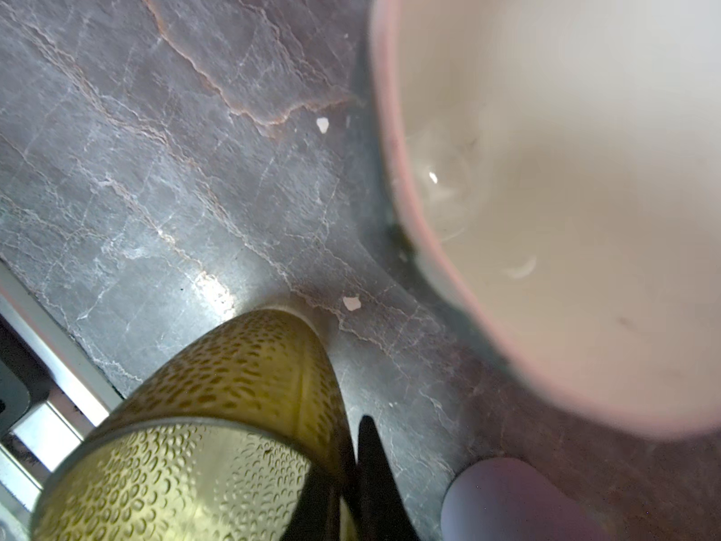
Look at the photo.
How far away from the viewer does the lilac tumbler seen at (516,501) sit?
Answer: Roughly 13.3 centimeters
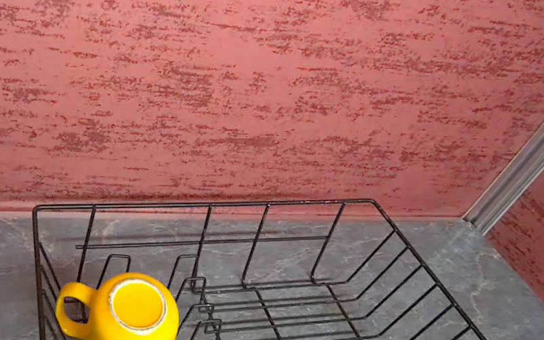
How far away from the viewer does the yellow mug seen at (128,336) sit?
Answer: Roughly 36.4 centimeters
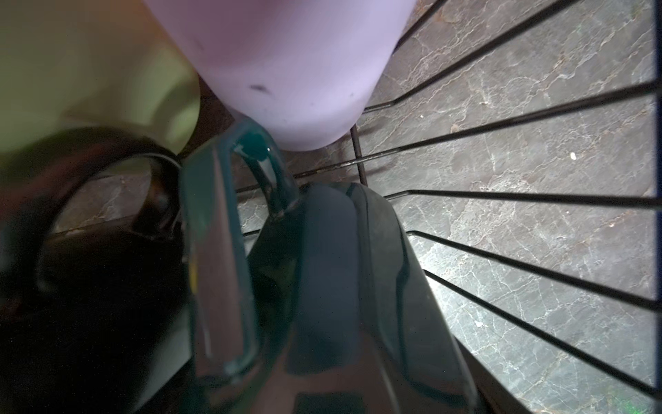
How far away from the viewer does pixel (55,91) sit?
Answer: Roughly 6.2 centimeters
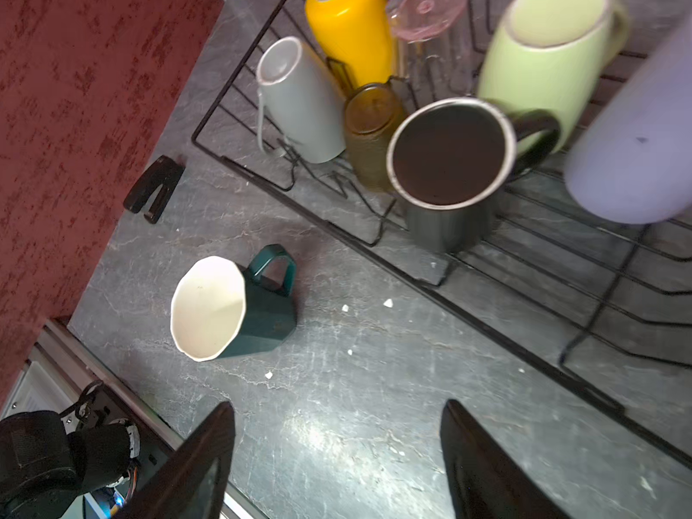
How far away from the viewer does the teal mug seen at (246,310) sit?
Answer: Roughly 23.3 centimeters
